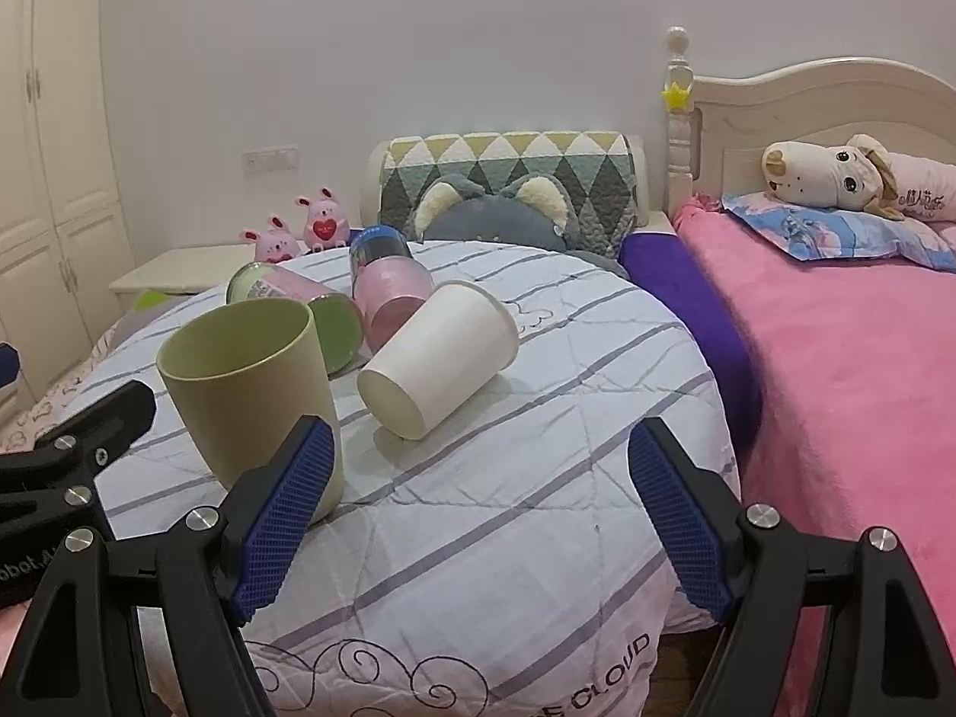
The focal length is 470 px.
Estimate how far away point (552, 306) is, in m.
0.417
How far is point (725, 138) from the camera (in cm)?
112.5
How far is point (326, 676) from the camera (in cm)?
13.4
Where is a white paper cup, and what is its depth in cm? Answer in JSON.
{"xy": [463, 338], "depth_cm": 27.4}
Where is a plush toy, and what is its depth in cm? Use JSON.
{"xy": [857, 173], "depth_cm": 86.9}
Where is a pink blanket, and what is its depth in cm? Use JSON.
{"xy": [839, 334], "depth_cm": 58.1}
